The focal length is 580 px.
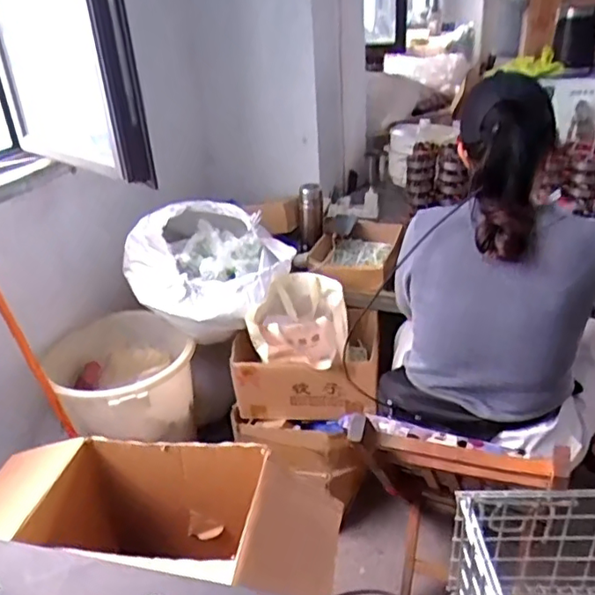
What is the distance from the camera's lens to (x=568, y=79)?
172.6 cm

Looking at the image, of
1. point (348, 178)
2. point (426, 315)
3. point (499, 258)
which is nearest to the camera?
point (499, 258)

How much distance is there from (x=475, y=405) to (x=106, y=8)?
1.032 meters

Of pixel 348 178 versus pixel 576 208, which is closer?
pixel 576 208

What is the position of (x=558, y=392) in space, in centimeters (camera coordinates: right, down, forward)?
(49.3, 18.0, 110.1)

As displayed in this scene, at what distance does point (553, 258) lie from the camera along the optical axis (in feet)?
3.261

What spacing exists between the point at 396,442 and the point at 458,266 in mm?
329

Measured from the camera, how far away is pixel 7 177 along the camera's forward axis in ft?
4.907

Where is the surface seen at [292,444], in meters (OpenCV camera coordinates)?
(-0.012, 0.373, 1.477)

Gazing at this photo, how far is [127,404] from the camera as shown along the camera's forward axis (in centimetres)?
142.3

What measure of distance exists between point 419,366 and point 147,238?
824 millimetres

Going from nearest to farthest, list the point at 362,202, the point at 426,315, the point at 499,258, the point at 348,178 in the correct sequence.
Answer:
the point at 499,258 < the point at 426,315 < the point at 362,202 < the point at 348,178

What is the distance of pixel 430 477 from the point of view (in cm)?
116.3

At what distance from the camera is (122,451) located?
1204 mm

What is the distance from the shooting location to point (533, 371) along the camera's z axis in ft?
3.484

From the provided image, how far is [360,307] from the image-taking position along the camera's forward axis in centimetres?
159.0

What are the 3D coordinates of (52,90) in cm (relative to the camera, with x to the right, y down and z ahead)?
(-56.0, -47.3, 133.1)

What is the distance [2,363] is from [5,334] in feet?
0.227

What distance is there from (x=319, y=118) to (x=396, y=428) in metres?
1.467

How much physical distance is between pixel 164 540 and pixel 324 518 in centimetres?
40.0

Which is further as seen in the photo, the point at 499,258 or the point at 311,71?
the point at 311,71

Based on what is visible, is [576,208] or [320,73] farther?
[320,73]

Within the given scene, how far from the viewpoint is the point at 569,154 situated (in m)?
1.595
